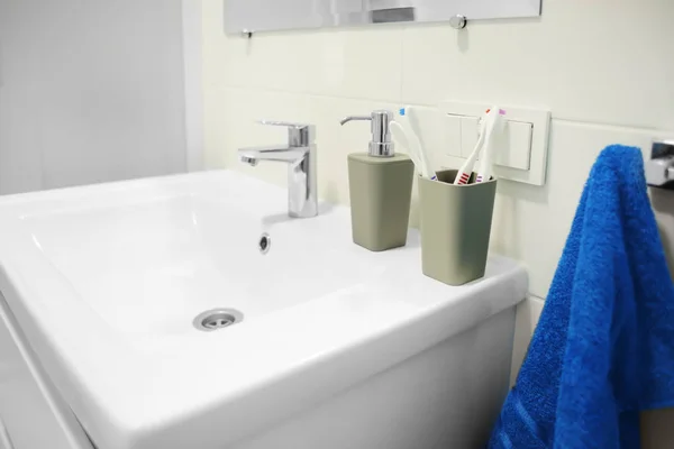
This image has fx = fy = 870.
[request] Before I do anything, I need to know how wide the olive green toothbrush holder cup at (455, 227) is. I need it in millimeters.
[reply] 74 millimeters
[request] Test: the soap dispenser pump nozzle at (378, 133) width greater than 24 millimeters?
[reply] yes
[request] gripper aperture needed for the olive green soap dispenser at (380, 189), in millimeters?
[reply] 74 millimeters
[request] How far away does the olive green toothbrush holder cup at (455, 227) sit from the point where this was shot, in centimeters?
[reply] 92 centimeters
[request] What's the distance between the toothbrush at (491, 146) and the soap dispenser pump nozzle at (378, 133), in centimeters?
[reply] 15 centimeters
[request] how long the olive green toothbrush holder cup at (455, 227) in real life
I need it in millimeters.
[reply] 122 millimeters
